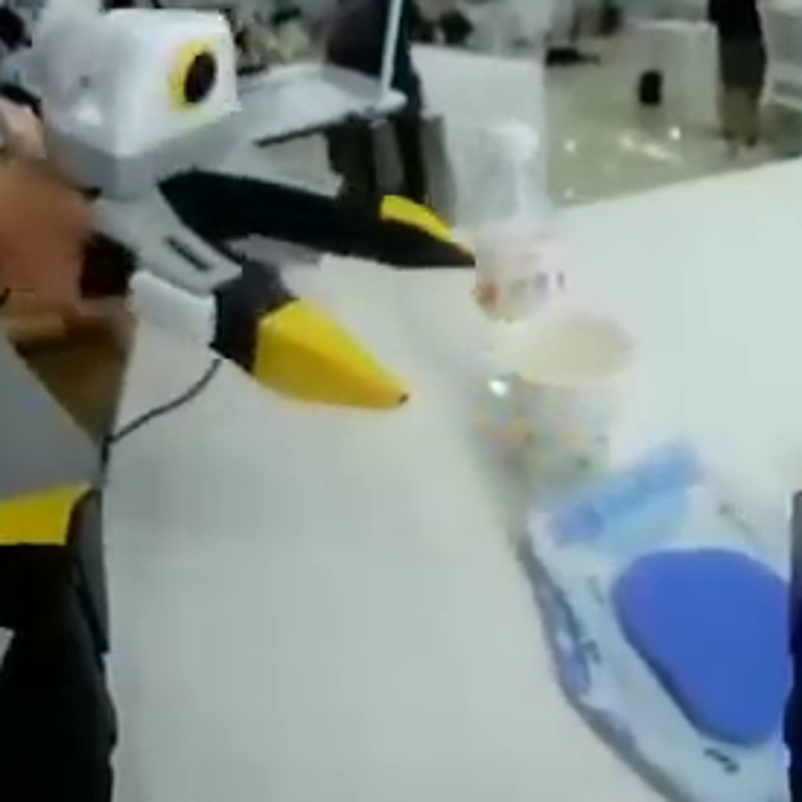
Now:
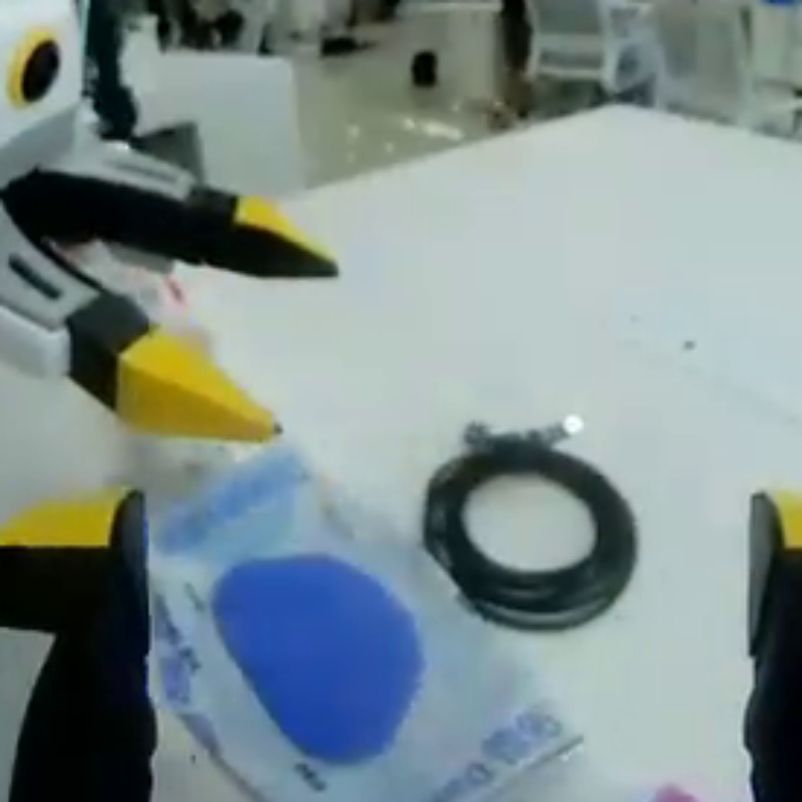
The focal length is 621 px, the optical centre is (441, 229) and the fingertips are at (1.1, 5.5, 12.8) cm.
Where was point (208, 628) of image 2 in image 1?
[609, 621]
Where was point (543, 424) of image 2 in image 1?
out of view
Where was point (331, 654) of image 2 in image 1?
[738, 645]
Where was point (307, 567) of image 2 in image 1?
[713, 561]
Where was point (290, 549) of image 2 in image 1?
[693, 544]
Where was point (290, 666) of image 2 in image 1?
[698, 656]
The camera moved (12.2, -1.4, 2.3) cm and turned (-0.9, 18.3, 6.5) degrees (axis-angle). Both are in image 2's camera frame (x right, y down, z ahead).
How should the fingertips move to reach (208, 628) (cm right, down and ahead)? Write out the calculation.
Match in image 1: (609, 621)
Lens distortion: too large to triangulate
Depth ~ 22.1 cm
Right of the camera ~ -10.4 cm
Down from the camera ~ 17.8 cm
From the fingertips = (right, down, depth) - fingertips = (-10.4, 17.8, 22.1) - (1.1, 5.5, 12.8) = (-11.5, 12.3, 9.3) cm
If I closed now, would that point be between the fingertips? no
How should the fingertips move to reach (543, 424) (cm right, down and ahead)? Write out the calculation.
Match in image 1: out of view, so can't triangulate
Depth ~ 35.3 cm
Right of the camera ~ 6.1 cm
Down from the camera ~ 11.6 cm
From the fingertips = (right, down, depth) - fingertips = (6.1, 11.6, 35.3) - (1.1, 5.5, 12.8) = (5.0, 6.1, 22.5) cm
If I closed now, would that point be between the fingertips? no
